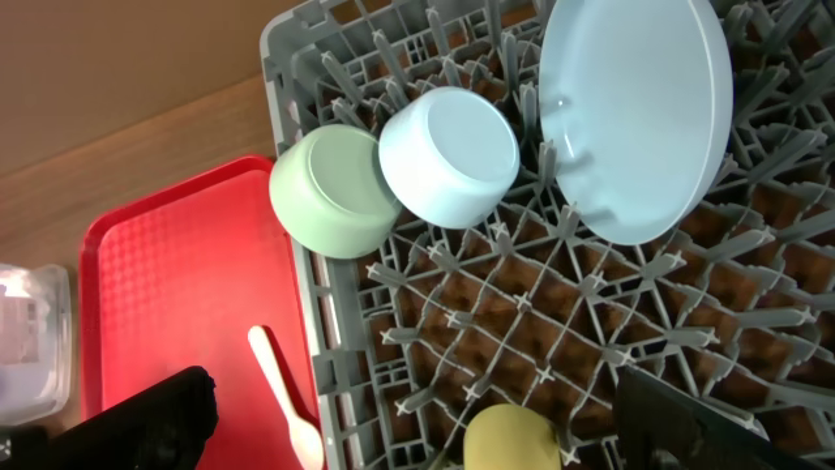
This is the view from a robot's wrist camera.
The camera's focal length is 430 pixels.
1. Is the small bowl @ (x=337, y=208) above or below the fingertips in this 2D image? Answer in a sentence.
The small bowl @ (x=337, y=208) appears above the fingertips in the 2D image.
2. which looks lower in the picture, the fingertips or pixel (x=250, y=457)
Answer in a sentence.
Pixel (x=250, y=457) is lower in the picture.
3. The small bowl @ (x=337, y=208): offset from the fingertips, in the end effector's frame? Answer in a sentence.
It's 0.06 m left, 0.05 m down and 0.23 m forward in the gripper's frame.
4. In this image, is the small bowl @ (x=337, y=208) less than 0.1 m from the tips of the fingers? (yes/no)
No
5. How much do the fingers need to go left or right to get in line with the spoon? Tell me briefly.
Approximately 0.10 m left.
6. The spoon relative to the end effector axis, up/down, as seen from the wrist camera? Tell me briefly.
Nudge it 0.27 m down.
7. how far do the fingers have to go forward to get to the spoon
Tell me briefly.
Approximately 0.21 m.
